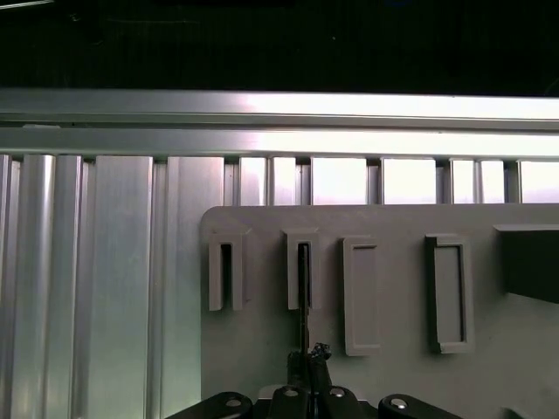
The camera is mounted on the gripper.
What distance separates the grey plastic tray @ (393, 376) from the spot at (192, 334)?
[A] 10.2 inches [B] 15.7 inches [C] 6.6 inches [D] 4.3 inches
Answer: D
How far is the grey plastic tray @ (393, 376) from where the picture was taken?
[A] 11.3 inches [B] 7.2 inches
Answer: B
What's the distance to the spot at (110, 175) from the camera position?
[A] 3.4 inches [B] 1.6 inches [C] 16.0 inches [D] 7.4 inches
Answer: D
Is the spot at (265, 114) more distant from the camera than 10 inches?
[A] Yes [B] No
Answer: B
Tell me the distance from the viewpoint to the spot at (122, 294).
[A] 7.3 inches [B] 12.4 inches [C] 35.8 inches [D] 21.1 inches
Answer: A
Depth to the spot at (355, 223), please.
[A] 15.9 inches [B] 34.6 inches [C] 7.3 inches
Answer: C
